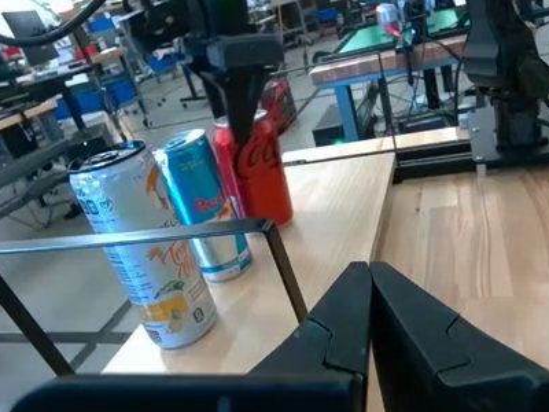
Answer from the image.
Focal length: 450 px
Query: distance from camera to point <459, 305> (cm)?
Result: about 36.2 cm
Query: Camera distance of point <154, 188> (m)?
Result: about 0.318 m
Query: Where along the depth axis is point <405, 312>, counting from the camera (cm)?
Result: about 7.5 cm
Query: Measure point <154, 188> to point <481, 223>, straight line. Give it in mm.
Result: about 338 mm
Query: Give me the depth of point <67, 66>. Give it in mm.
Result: about 4021 mm
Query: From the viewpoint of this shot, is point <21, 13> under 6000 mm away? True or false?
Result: true
